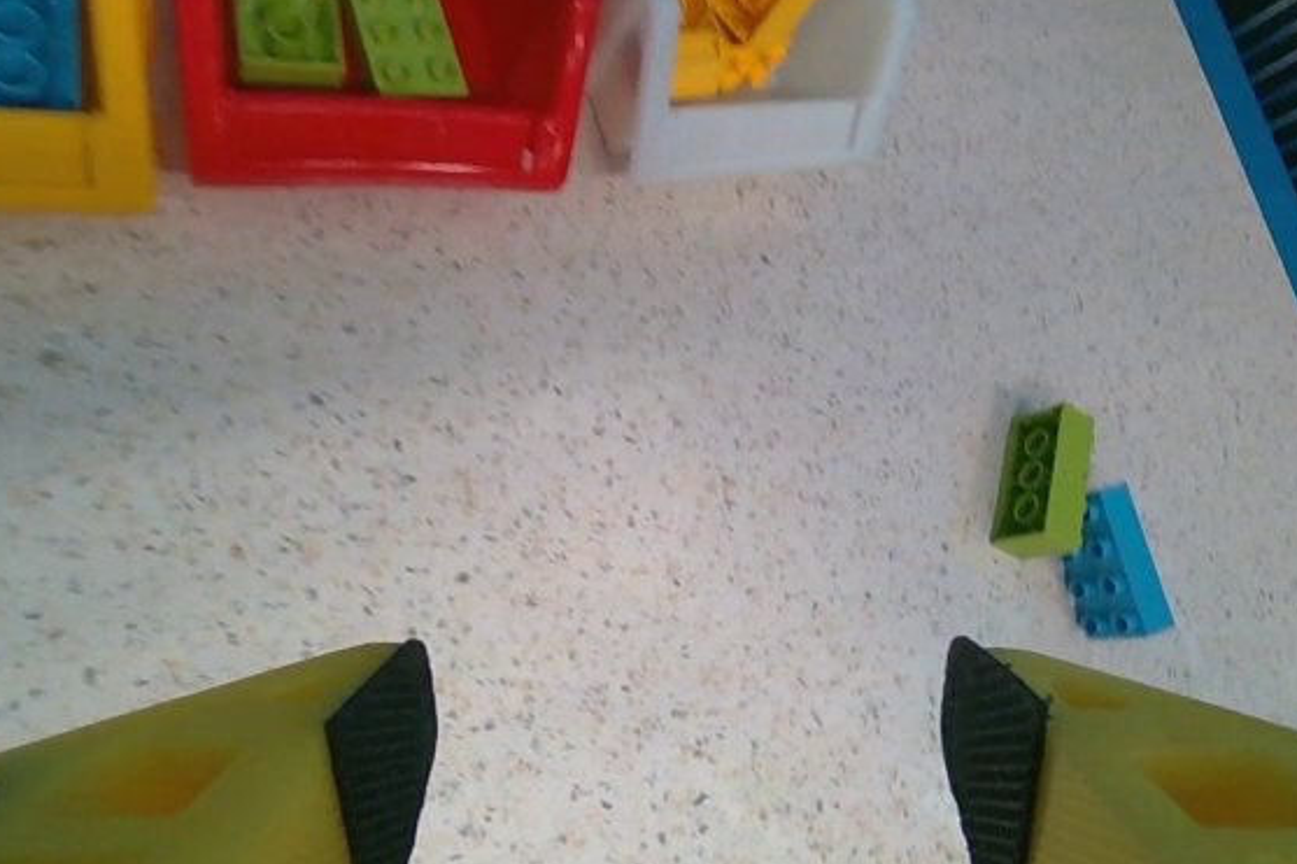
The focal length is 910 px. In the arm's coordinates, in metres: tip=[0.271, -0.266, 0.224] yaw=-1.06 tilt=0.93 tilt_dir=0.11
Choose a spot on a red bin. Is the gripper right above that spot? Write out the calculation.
Red bin: at (373, 164)
Where the gripper would land: (362, 691)
Gap right in the image ≈ -0.022 m
Gap up in the image ≈ 0.158 m
Image right, in the arm's axes = (cos(yaw), sin(yaw)) = (cos(-1.06), sin(-1.06)) = (0.489, -0.872)
Image up, in the arm's axes = (-sin(yaw), cos(yaw)) = (0.872, 0.489)
Move = gap right × image right + gap up × image up = -0.022 × (0.489, -0.872) + 0.158 × (0.872, 0.489) = (0.127, 0.096) m
New position = tip + move = (0.271, -0.266) + (0.127, 0.096) = (0.398, -0.170) m
Length of the move = √(0.127² + 0.096²) = 0.159 m
Lined up (within 0.02 m)? 0.159 ≥ 0.02, so no
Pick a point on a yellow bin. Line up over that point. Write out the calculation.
Yellow bin: at (50, 175)
Where the gripper would land: (362, 691)
Gap right in the image ≈ -0.104 m
Gap up in the image ≈ 0.129 m
Image right, in the arm's axes = (cos(yaw), sin(yaw)) = (cos(-1.06), sin(-1.06)) = (0.489, -0.872)
Image up, in the arm's axes = (-sin(yaw), cos(yaw)) = (0.872, 0.489)
Move = gap right × image right + gap up × image up = -0.104 × (0.489, -0.872) + 0.129 × (0.872, 0.489) = (0.062, 0.154) m
New position = tip + move = (0.271, -0.266) + (0.062, 0.154) = (0.333, -0.112) m
Length of the move = √(0.062² + 0.154²) = 0.166 m
Lined up before the move (within 0.02 m)? 0.166 ≥ 0.02, so no
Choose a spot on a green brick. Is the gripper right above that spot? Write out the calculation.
Green brick: at (1042, 478)
Where the gripper would land: (362, 691)
Gap right in the image ≈ 0.263 m
Gap up in the image ≈ 0.089 m
Image right, in the arm's axes = (cos(yaw), sin(yaw)) = (cos(-1.06), sin(-1.06)) = (0.489, -0.872)
Image up, in the arm's axes = (-sin(yaw), cos(yaw)) = (0.872, 0.489)
Move = gap right × image right + gap up × image up = 0.263 × (0.489, -0.872) + 0.089 × (0.872, 0.489) = (0.206, -0.186) m
New position = tip + move = (0.271, -0.266) + (0.206, -0.186) = (0.477, -0.452) m
Length of the move = √(0.206² + (-0.186)²) = 0.278 m
Lined up (within 0.02 m)? 0.278 ≥ 0.02, so no
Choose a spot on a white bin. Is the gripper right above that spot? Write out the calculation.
White bin: at (748, 154)
Where the gripper would land: (362, 691)
Gap right in the image ≈ 0.116 m
Gap up in the image ≈ 0.200 m
Image right, in the arm's axes = (cos(yaw), sin(yaw)) = (cos(-1.06), sin(-1.06)) = (0.489, -0.872)
Image up, in the arm's axes = (-sin(yaw), cos(yaw)) = (0.872, 0.489)
Move = gap right × image right + gap up × image up = 0.116 × (0.489, -0.872) + 0.200 × (0.872, 0.489) = (0.231, -0.003) m
New position = tip + move = (0.271, -0.266) + (0.231, -0.003) = (0.502, -0.269) m
Length of the move = √(0.231² + (-0.003)²) = 0.231 m
Lined up (within 0.02 m)? 0.231 ≥ 0.02, so no
